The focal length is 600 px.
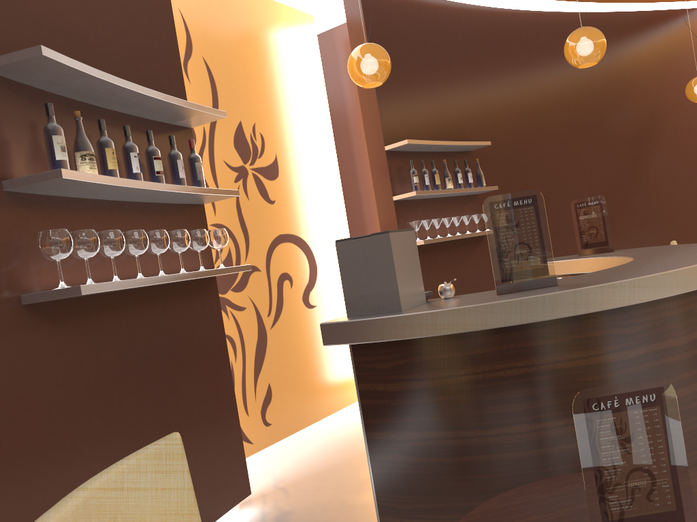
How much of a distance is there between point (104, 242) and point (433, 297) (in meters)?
3.55

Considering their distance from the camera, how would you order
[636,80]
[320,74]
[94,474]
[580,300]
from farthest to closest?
[636,80] → [320,74] → [94,474] → [580,300]

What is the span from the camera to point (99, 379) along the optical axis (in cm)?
255

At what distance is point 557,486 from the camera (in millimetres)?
1562

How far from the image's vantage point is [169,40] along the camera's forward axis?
341 centimetres

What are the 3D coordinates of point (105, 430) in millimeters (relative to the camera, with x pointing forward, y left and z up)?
(2531, 1020, -712)

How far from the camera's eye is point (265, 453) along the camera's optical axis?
15.0 feet

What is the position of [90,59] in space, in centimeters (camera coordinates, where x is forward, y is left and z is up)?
(282, 120, 94)

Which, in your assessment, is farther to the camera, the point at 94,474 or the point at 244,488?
the point at 244,488

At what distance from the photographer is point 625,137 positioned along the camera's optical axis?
7258mm

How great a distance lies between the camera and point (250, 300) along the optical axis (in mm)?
4780

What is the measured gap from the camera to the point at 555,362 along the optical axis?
7.64 ft

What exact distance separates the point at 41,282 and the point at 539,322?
192 cm

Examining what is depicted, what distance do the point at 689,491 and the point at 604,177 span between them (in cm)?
652

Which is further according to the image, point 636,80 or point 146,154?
point 636,80

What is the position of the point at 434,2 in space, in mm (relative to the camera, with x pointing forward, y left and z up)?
(6026, -860, 2585)

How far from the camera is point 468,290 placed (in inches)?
233

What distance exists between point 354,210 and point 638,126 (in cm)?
373

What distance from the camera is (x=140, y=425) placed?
2.75 m

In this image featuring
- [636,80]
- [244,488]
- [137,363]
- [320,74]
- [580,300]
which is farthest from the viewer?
[636,80]

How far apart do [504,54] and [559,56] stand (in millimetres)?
841

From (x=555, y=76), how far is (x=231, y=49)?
12.7 ft
